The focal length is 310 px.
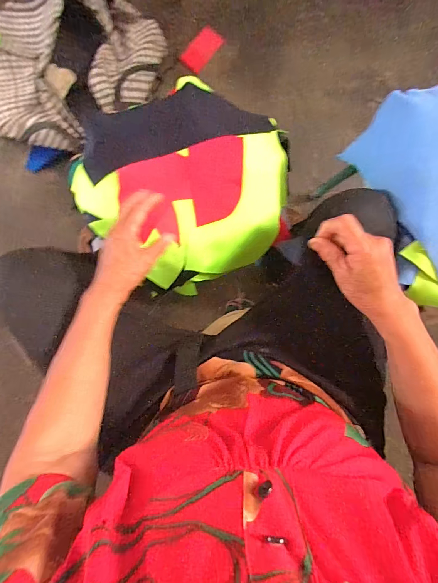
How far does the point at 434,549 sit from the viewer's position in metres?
0.19

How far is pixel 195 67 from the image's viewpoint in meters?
0.87

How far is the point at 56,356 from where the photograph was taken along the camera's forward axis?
37.3 centimetres

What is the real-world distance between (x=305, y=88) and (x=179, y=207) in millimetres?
696

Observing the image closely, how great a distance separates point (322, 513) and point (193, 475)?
9.9 centimetres

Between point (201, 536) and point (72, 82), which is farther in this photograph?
point (72, 82)

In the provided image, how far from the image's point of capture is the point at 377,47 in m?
0.92

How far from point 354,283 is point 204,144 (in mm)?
340

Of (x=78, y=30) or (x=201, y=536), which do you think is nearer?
(x=201, y=536)

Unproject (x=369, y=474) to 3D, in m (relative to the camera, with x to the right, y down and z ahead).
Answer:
(0.116, 0.141, 0.237)

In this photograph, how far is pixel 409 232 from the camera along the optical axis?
1.338 ft

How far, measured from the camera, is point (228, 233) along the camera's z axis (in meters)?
0.54

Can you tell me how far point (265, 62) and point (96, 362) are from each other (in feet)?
3.13

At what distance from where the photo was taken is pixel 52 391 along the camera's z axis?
0.35 metres

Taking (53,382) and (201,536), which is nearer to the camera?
(201,536)

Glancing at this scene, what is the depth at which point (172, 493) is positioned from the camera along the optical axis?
0.780 ft

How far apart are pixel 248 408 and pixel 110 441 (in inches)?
7.31

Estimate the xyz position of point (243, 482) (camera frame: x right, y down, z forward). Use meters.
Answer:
(0.018, 0.143, 0.231)

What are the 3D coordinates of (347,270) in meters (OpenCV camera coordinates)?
(0.143, -0.023, 0.344)

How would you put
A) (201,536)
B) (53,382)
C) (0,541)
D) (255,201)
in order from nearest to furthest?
1. (201,536)
2. (0,541)
3. (53,382)
4. (255,201)

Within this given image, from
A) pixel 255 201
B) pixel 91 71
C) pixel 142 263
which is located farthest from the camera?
pixel 91 71

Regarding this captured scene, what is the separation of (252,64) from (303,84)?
161 millimetres

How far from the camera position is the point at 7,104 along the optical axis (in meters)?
0.76
